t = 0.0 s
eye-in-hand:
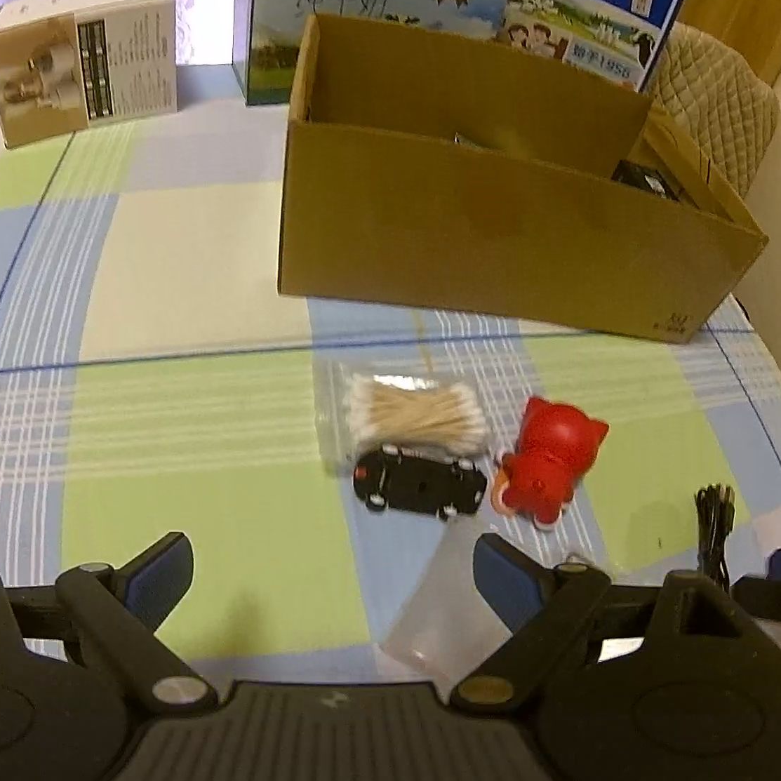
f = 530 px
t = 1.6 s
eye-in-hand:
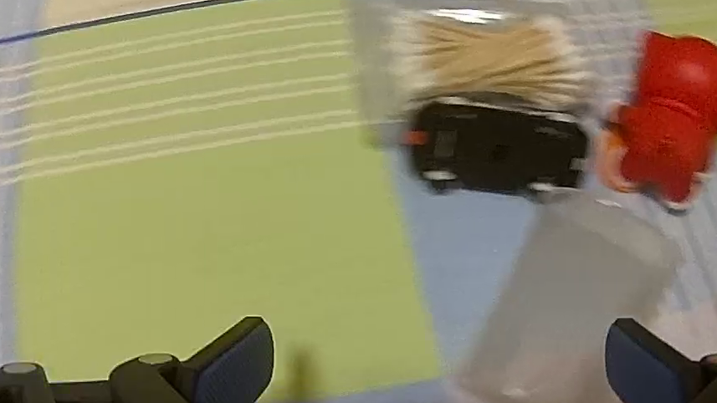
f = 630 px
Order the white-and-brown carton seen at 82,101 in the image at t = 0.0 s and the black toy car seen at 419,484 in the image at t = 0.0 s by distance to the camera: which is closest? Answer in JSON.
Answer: {"value": "black toy car"}
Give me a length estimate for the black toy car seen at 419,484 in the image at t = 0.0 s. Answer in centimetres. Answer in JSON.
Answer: {"value_cm": 6.7}
